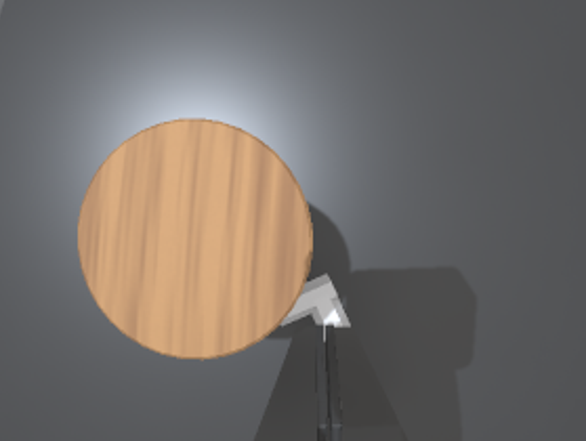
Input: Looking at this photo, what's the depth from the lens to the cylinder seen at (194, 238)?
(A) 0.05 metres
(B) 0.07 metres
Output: B
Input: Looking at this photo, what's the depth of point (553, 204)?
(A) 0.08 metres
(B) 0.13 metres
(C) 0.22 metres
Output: B
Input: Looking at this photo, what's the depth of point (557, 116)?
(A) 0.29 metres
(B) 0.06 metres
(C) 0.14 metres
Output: C
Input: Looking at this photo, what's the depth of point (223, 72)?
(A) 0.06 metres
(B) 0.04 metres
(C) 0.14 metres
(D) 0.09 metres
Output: C
